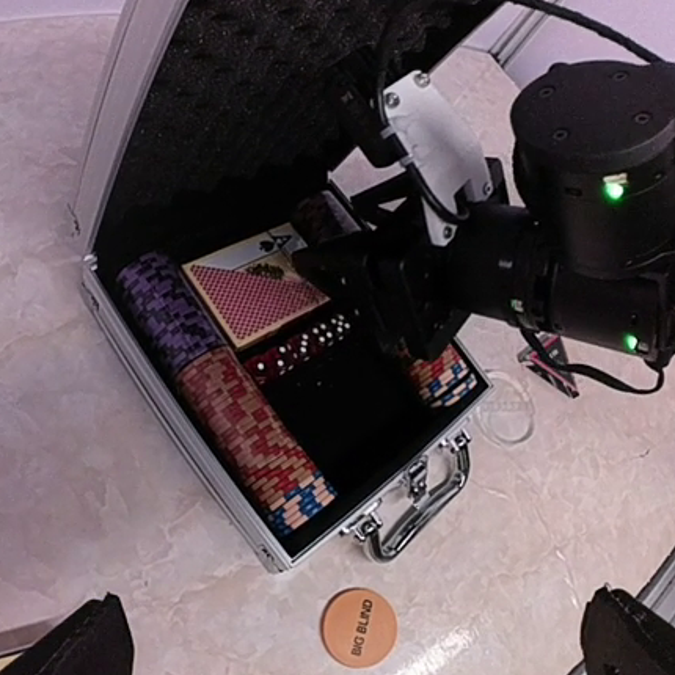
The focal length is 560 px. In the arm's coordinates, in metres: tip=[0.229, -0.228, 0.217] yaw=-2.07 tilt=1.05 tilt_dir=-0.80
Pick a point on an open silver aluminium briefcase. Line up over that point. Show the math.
Open silver aluminium briefcase: at (145, 76)
Where the gripper would land: (175, 638)
Gap right in the image ~ -0.066 m
Gap up in the image ~ 0.169 m
Image right, in the arm's axes = (cos(yaw), sin(yaw)) = (cos(-2.07), sin(-2.07)) = (-0.479, -0.878)
Image up, in the arm's axes = (-sin(yaw), cos(yaw)) = (0.878, -0.479)
Move = gap right * image right + gap up * image up = -0.066 * (-0.479, -0.878) + 0.169 * (0.878, -0.479) = (0.180, -0.023) m
Target = tip + move = (0.229, -0.228) + (0.180, -0.023) = (0.409, -0.251) m
Distance to move = sqrt(0.180**2 + (-0.023)**2) = 0.181 m
Already lined up (within 0.02 m)? 0.181 >= 0.02, so no
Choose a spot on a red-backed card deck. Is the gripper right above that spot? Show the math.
Red-backed card deck: at (256, 300)
Where the gripper would land: (175, 638)
Gap right in the image ~ 0.026 m
Gap up in the image ~ 0.200 m
Image right, in the arm's axes = (cos(yaw), sin(yaw)) = (cos(-2.07), sin(-2.07)) = (-0.479, -0.878)
Image up, in the arm's axes = (-sin(yaw), cos(yaw)) = (0.878, -0.479)
Move = gap right * image right + gap up * image up = 0.026 * (-0.479, -0.878) + 0.200 * (0.878, -0.479) = (0.163, -0.119) m
Target = tip + move = (0.229, -0.228) + (0.163, -0.119) = (0.392, -0.347) m
Distance to move = sqrt(0.163**2 + (-0.119)**2) = 0.202 m
Lined up (within 0.02 m)? 0.202 >= 0.02, so no
